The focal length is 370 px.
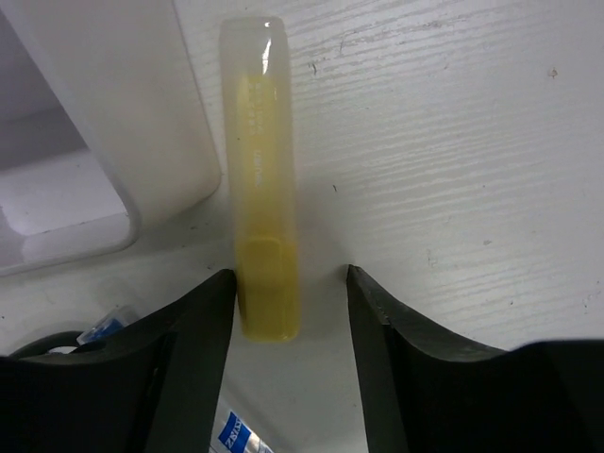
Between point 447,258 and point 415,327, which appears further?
point 447,258

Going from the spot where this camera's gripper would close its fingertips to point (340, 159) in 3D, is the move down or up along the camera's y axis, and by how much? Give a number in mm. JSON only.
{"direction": "up", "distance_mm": 45}

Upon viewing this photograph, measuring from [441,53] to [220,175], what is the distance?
3.60 inches

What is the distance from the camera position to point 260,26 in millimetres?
132

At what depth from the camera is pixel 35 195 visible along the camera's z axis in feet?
0.483

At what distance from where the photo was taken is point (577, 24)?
0.420 ft

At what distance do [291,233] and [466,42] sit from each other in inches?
3.69

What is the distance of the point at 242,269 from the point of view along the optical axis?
144 mm

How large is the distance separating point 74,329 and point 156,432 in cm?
11.9

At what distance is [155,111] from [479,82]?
4.39 inches

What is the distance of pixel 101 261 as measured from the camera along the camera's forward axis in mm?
155

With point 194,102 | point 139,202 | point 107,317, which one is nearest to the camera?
point 139,202

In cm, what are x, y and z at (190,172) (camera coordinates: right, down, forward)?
(-3.2, -1.6, 10.6)

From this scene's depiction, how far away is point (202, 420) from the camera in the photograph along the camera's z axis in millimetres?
98

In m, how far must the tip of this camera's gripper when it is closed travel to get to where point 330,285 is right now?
0.017

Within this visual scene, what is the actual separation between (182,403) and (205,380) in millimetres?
18

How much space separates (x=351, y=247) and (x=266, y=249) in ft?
0.112

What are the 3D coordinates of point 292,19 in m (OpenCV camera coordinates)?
(-0.004, -0.074, 0.131)

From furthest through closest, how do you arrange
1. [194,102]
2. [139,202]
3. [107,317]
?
[107,317] → [194,102] → [139,202]

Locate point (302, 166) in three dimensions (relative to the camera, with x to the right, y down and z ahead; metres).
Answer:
(-0.001, -0.024, 0.143)

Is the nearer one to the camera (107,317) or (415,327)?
(415,327)

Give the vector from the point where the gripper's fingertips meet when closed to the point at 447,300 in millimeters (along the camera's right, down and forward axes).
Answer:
(65, 10, 4)

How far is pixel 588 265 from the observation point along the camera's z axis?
14.8 centimetres

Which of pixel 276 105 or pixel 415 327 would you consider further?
pixel 276 105

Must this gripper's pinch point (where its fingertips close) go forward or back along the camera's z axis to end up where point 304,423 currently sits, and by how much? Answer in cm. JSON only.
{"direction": "forward", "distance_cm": 2.1}

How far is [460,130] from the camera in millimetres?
138

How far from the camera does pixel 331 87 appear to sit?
13.6 cm
